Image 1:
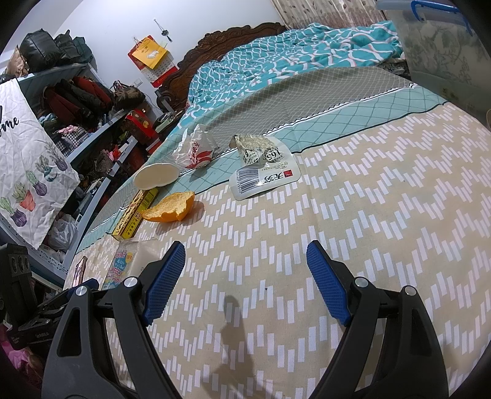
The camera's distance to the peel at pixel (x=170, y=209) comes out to 232 mm.
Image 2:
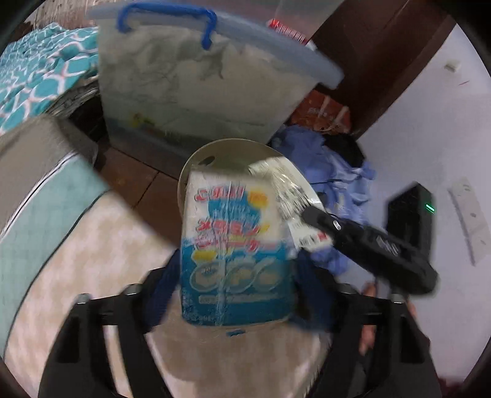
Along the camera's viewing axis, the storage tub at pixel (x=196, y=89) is 227 mm out.
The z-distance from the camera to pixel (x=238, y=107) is 243 mm.
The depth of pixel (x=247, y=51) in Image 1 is 1537 mm.
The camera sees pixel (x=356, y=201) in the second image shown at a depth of 598 mm.
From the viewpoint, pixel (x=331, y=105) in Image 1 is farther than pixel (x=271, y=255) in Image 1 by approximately 114 mm.
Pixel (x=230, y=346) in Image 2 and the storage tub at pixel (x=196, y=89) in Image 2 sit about 307 mm from each other.
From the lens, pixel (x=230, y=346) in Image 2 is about 124 mm away.
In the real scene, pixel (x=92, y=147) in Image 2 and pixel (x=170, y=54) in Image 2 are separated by 281 mm, point to point.
